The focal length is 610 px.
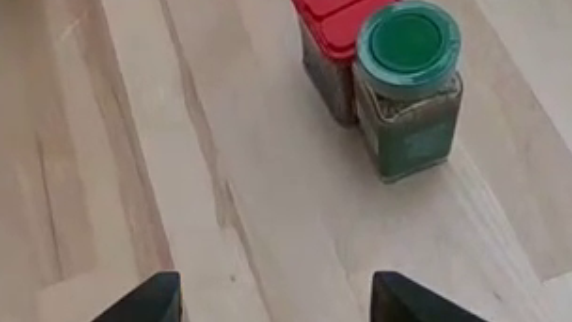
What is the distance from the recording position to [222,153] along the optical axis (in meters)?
0.391

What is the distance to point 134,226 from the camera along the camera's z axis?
37.9 cm

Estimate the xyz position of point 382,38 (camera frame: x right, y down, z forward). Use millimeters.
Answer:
(42, -54, 281)

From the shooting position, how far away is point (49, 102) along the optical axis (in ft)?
1.407

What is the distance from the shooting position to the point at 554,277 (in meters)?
0.332

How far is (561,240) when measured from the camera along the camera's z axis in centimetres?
34.0

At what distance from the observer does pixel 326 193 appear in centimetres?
37.0

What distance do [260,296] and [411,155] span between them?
0.379ft

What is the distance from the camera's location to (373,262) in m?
0.349

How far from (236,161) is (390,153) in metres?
0.103

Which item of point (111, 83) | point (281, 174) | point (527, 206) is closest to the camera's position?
point (527, 206)

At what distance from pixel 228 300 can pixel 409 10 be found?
0.609ft

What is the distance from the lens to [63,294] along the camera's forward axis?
36.8 cm

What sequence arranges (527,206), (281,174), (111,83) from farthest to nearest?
(111,83) > (281,174) > (527,206)

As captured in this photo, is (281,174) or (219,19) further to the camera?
(219,19)

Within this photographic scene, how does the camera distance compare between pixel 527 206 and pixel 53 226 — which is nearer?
pixel 527 206

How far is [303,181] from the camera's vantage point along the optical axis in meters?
0.375

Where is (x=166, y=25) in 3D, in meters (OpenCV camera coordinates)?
(-0.088, -0.098, 0.439)

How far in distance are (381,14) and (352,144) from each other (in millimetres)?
110

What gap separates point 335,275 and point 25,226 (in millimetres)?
208

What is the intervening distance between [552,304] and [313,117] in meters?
0.170

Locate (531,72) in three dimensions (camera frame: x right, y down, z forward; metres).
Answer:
(0.144, -0.052, 0.382)

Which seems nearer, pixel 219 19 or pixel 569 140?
pixel 569 140
